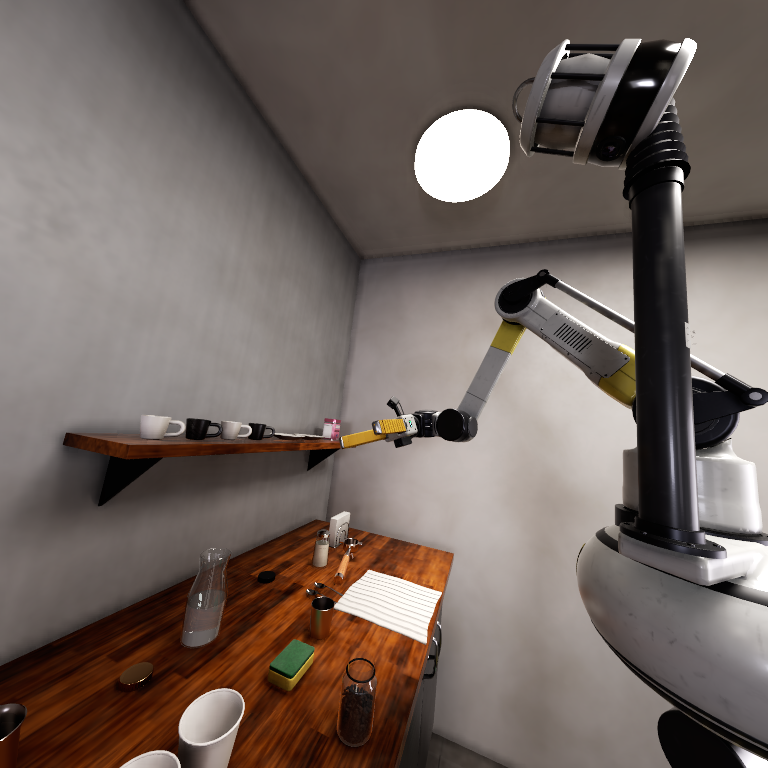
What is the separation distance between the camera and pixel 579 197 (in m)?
1.41

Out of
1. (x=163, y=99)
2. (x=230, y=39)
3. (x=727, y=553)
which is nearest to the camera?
(x=727, y=553)

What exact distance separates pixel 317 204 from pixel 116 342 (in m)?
1.25

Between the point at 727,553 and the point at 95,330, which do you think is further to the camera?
the point at 95,330

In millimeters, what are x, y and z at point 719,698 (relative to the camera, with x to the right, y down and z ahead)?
(360, 337, 309)

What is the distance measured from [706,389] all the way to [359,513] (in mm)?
1699

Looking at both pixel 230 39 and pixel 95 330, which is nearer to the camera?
pixel 95 330

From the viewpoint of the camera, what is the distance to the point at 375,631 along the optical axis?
2.756ft

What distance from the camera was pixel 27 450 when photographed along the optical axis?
2.066 feet

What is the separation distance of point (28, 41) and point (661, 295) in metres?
1.27

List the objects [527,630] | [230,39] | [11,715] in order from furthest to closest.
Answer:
[527,630]
[230,39]
[11,715]

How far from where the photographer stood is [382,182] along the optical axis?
1448mm

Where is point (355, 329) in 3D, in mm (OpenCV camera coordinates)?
(-203, -387, 2045)

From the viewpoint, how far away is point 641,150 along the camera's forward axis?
0.41m

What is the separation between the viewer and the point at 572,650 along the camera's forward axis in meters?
1.34

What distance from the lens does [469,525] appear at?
5.179 ft

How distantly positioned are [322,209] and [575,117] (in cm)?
147.4

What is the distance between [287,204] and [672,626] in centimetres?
172.6

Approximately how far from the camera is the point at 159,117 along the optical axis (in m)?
0.84

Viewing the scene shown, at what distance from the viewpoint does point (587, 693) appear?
4.259ft

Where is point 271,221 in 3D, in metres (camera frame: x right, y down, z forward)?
(-0.498, -0.719, 1.273)

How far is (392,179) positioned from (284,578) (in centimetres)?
181.4
